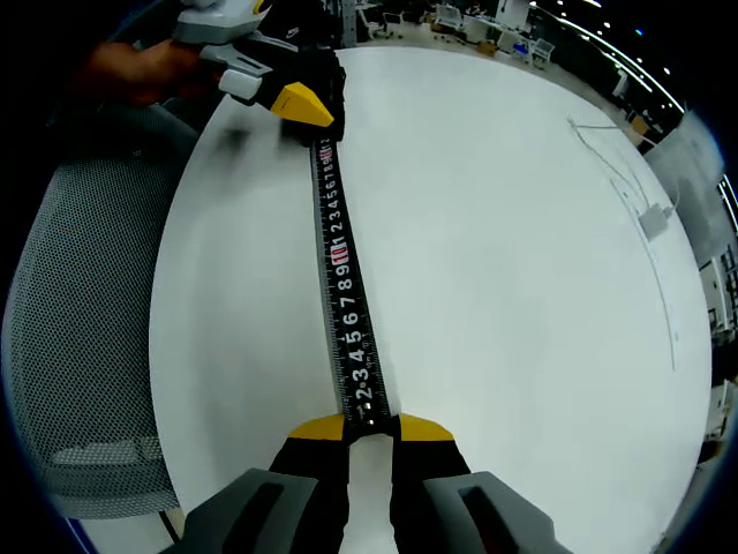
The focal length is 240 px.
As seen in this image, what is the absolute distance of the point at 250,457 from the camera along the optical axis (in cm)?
11.5

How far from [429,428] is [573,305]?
15.4cm

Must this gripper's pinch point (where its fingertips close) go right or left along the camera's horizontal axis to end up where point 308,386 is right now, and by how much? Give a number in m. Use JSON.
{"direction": "left", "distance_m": 0.040}

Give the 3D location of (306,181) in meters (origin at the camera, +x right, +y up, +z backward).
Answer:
(-0.051, 0.090, -0.175)

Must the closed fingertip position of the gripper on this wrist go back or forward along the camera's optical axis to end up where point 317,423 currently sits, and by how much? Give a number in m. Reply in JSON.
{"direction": "back", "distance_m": 0.035}

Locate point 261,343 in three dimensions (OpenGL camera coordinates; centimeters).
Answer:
(-6.7, -2.9, -13.7)

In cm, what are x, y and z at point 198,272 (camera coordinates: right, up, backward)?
(-13.0, 1.7, -15.2)

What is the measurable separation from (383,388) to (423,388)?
0.105ft

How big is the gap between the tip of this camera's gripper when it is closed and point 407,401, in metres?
0.017

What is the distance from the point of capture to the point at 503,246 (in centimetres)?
15.6

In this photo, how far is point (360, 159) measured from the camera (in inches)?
7.11

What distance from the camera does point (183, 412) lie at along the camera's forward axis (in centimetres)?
12.1

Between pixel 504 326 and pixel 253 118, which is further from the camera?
pixel 253 118

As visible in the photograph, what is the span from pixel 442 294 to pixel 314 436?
107 millimetres

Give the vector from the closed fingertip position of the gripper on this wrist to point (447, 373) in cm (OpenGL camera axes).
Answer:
(4.1, 1.7, -0.6)

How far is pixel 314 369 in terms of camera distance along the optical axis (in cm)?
13.3

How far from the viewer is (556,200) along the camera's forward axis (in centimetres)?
17.4

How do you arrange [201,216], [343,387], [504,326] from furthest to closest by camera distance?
[201,216] > [504,326] > [343,387]

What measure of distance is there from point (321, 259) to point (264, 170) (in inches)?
4.53

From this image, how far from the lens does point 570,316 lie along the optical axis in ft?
0.461

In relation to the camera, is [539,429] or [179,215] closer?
[539,429]

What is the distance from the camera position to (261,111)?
219 mm

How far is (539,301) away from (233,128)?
36.0cm

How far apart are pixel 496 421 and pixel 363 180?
192 millimetres

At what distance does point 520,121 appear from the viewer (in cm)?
21.6

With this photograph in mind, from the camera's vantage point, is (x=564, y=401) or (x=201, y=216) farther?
(x=201, y=216)

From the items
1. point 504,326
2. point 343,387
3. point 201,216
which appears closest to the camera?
point 343,387
